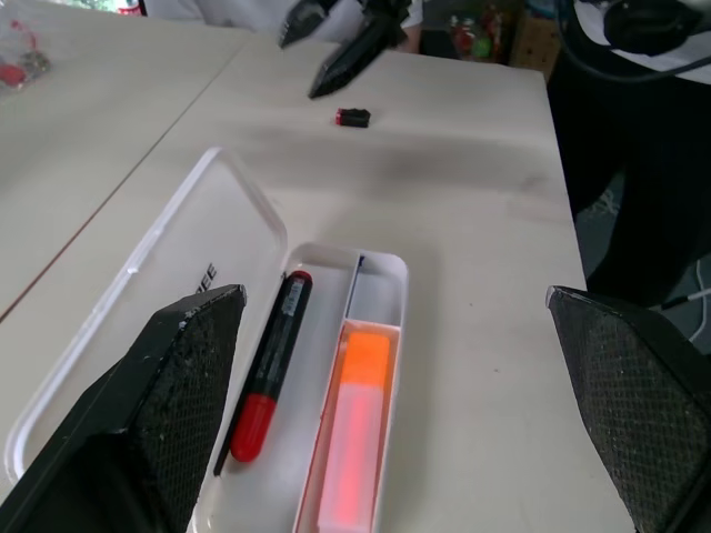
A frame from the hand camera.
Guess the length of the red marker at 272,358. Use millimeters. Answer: 124 millimeters
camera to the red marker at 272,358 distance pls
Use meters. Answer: 0.258 meters
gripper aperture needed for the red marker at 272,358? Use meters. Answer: 0.020 meters
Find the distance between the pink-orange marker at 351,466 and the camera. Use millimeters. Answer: 225 millimeters
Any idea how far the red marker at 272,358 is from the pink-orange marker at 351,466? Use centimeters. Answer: 7.5 centimeters
